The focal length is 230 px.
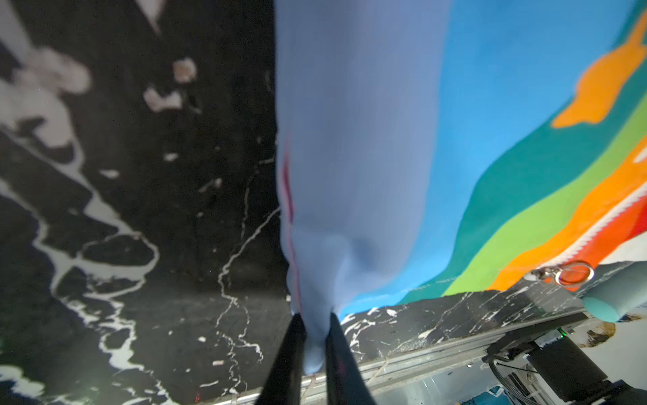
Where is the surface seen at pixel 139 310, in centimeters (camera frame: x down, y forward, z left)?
(3.8, 8.1, 6.3)

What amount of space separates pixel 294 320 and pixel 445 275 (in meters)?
0.09

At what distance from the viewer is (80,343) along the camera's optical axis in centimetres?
8.2

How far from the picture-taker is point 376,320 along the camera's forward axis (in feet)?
0.47

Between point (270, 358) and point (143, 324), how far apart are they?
0.08m

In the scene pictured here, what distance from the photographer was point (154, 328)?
0.09 m

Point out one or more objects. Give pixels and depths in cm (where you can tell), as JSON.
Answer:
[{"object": "black marbled table", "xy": [157, 210], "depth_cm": 6.0}, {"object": "pale blue handle", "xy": [615, 298]}, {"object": "rainbow-striped jacket", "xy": [384, 140]}]

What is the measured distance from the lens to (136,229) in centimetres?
6.2

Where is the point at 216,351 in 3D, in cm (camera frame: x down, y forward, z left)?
(7.1, 11.2, 5.0)

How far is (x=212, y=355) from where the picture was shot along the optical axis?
11.4 cm

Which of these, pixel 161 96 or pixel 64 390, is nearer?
pixel 161 96

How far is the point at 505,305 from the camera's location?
0.692 ft

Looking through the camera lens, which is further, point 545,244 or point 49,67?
point 545,244

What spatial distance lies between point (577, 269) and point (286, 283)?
0.22 meters

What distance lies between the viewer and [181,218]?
0.208 feet

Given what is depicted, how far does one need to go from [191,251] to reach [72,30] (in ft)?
0.18

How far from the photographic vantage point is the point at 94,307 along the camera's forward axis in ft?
0.24

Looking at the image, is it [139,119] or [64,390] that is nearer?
[139,119]
